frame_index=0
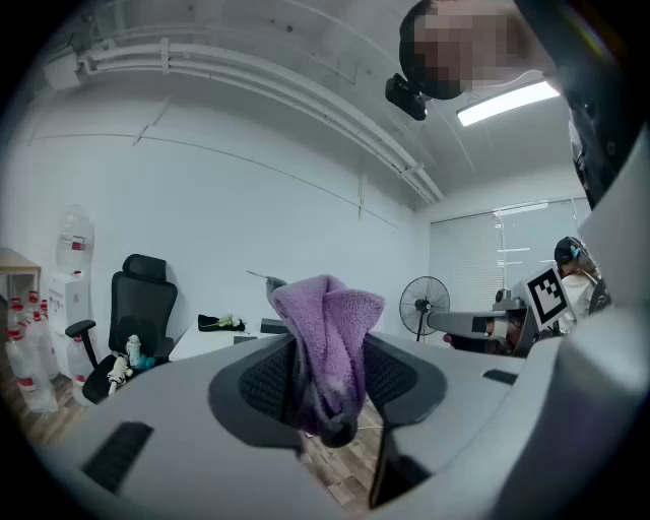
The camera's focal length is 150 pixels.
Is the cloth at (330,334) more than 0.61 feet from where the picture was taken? no
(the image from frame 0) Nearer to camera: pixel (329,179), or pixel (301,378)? The closer one is pixel (301,378).
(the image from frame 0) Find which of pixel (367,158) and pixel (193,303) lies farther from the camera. That's pixel (367,158).
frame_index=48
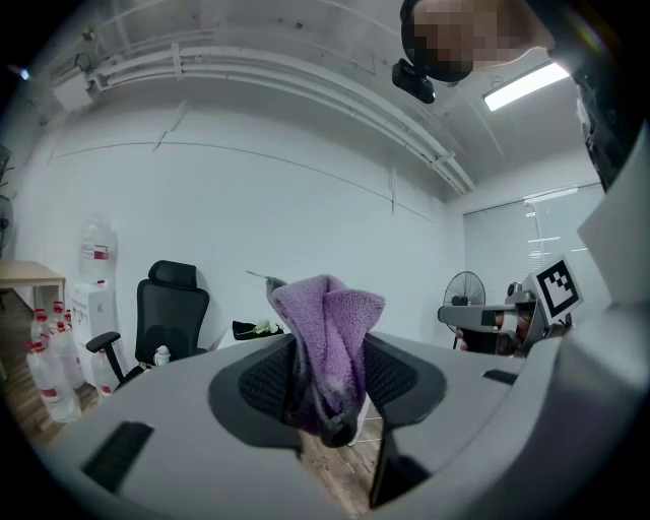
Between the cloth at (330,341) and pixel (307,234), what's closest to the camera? I'd say the cloth at (330,341).
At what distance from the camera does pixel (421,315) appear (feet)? That's 5.8 feet.
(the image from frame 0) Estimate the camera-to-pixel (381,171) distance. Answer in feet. That's 7.0 feet.
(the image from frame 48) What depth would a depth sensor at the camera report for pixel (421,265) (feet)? 5.9 feet.
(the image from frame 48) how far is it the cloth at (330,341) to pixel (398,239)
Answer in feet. I get 5.8 feet.
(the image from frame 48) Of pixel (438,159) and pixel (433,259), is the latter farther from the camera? yes
